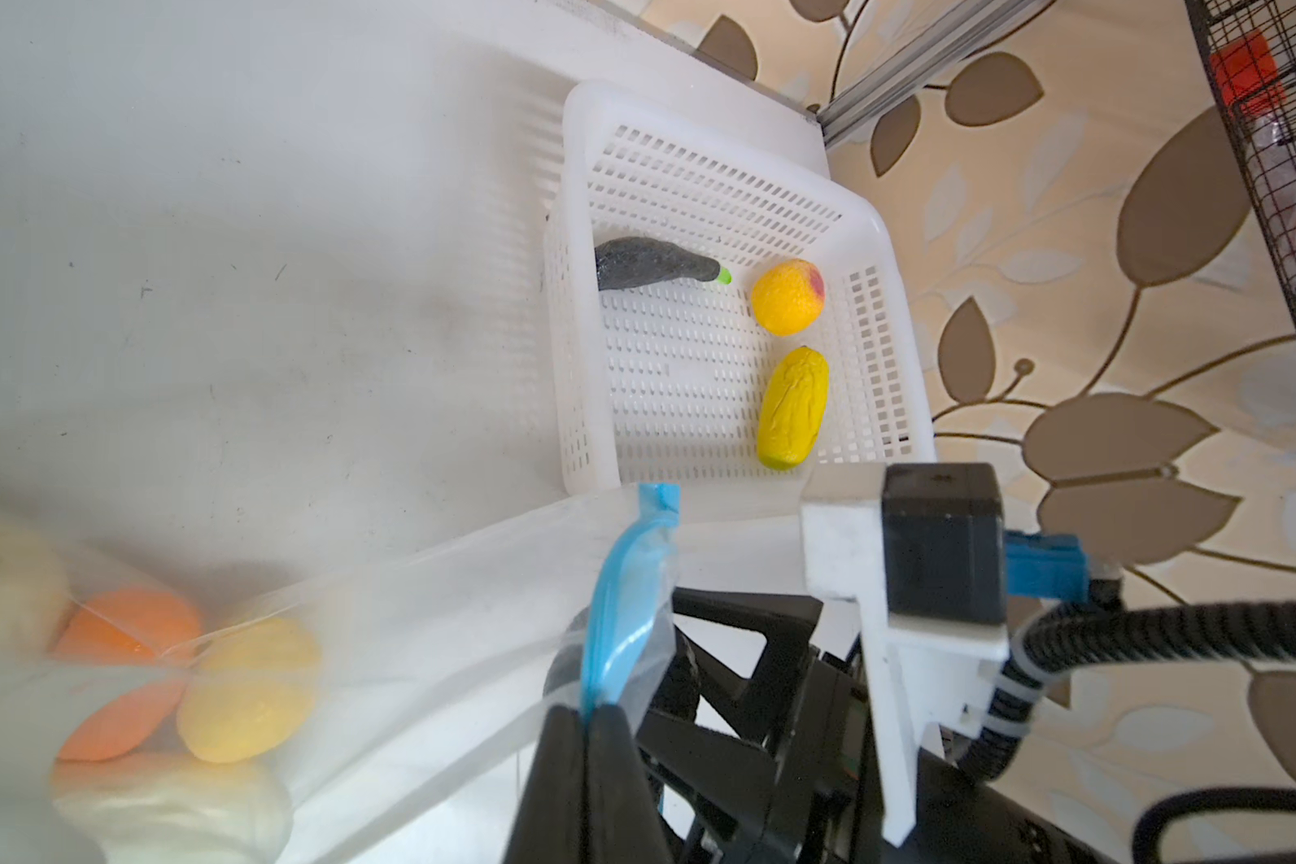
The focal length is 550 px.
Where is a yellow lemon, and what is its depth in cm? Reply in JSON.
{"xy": [249, 701], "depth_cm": 22.7}
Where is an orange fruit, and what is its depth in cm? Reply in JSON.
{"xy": [135, 626], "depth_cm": 21.7}
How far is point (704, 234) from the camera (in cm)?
46.8
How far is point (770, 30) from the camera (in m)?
0.594
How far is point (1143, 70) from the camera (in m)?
0.498
